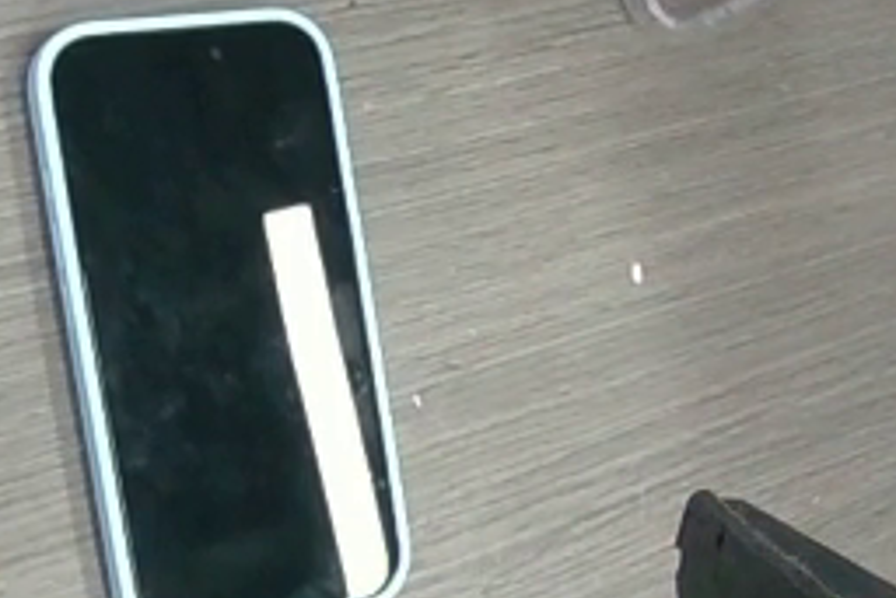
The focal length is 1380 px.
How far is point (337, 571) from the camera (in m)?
0.341
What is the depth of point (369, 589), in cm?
34.5
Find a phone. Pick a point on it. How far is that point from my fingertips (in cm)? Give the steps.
Where the fingertips would meet: pixel (319, 518), depth ~ 14.9 cm
Phone: pixel (194, 166), depth ~ 32.6 cm
Forward = object depth - fingertip depth = 32.6 - 14.9 = 17.7 cm
Right of the fingertips ~ -3.4 cm
Down from the fingertips ~ -6.2 cm
Total distance = sqrt(forward**2 + right**2 + down**2) = sqrt(17.7**2 + (-3.4)**2 + (-6.2)**2) = 19.1 cm
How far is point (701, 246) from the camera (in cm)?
40.6
